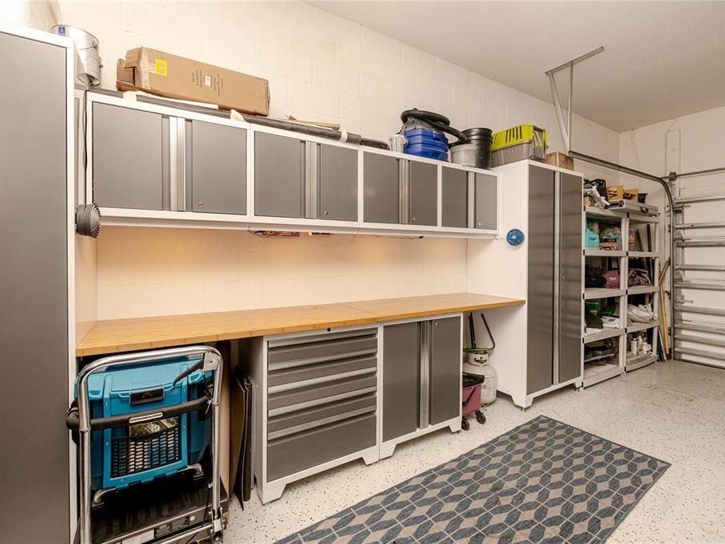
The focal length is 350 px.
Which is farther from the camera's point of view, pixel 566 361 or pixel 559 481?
pixel 566 361

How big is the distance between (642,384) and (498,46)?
12.5 feet

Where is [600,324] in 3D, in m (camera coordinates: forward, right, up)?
(3.97, 2.70, -0.59)

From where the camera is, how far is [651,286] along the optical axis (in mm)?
4559

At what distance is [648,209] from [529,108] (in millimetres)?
1889

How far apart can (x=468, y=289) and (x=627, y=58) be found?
8.96 ft

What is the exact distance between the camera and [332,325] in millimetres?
2019

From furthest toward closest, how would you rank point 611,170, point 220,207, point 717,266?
point 611,170 > point 717,266 > point 220,207

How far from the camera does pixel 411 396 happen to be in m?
2.44

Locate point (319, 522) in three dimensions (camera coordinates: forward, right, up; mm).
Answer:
(1785, -224, -1293)

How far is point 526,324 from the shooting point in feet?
10.2

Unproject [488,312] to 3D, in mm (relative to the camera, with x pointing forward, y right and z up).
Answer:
(3516, 1269, -405)

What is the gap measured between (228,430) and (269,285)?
976 mm

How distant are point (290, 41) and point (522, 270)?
8.76 ft

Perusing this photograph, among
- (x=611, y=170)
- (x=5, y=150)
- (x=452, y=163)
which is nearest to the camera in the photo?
(x=5, y=150)

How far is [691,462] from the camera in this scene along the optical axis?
2355mm

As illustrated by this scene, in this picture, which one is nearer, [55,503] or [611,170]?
[55,503]

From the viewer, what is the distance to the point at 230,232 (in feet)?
7.80

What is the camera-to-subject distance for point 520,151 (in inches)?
122

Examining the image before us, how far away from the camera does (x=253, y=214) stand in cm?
206

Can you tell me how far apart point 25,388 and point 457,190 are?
290cm

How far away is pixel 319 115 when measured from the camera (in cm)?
274
